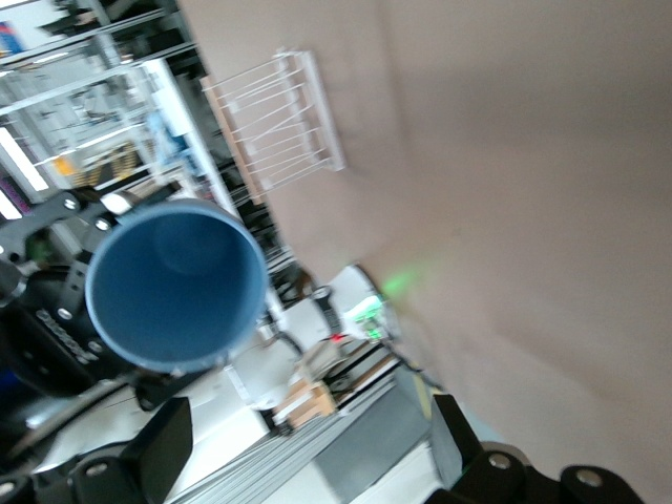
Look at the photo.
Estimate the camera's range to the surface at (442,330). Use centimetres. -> Roughly 82.1 cm
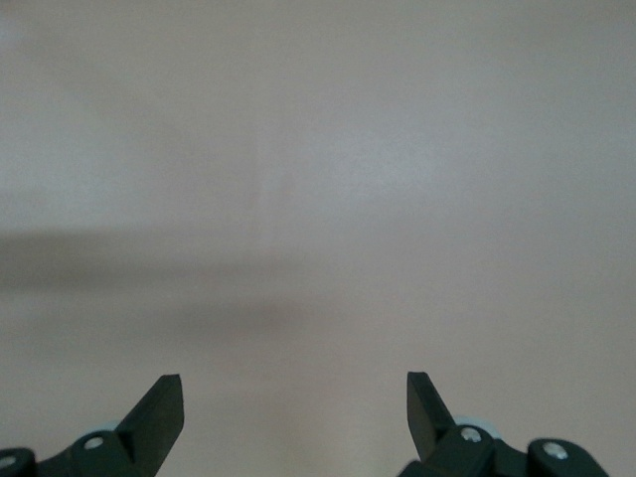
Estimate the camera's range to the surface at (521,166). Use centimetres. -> Roughly 62.9 cm
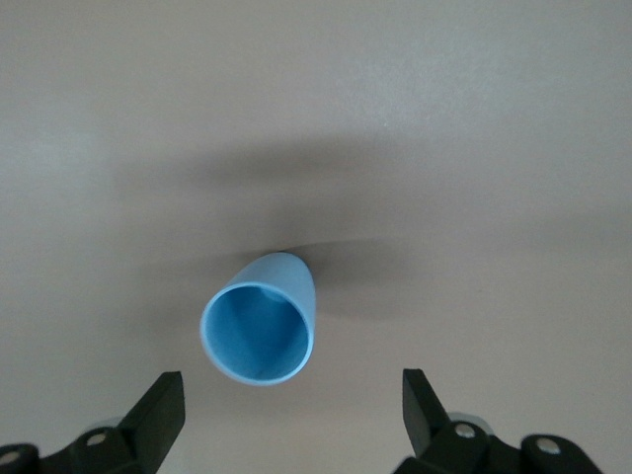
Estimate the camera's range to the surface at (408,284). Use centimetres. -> Roughly 35.6 cm
